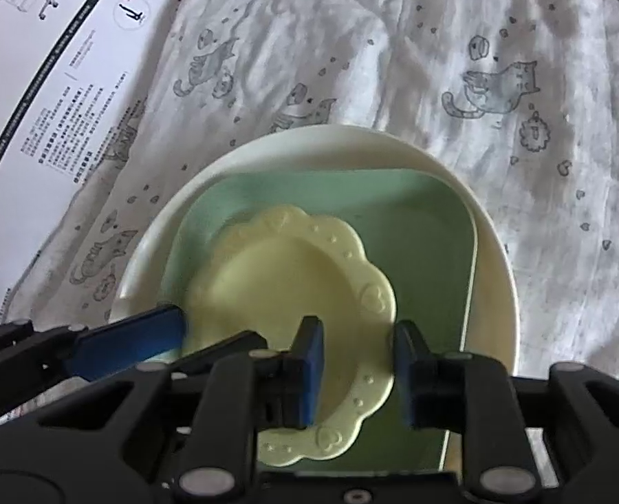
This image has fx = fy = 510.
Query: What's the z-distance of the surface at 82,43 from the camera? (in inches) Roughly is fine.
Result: 14 inches.
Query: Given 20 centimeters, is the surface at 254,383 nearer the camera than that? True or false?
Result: True.
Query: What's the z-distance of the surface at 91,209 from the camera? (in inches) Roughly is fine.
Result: 13 inches.
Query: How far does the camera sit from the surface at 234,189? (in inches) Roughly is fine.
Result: 10 inches.
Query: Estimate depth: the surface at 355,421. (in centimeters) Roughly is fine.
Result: 15 centimeters.
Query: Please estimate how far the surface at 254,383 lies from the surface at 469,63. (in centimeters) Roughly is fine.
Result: 19 centimeters.
